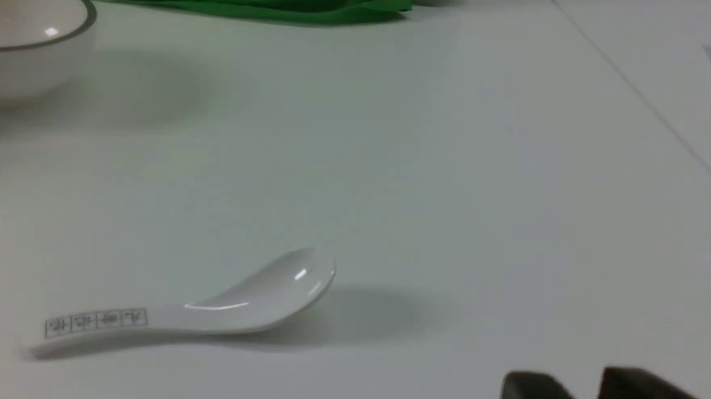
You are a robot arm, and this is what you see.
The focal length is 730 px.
pixel x=538, y=207 z-depth - 437mm
pixel x=169, y=197/pixel x=556, y=86 closer to camera - pixel x=169, y=197
pixel x=123, y=188 range from camera - 395mm
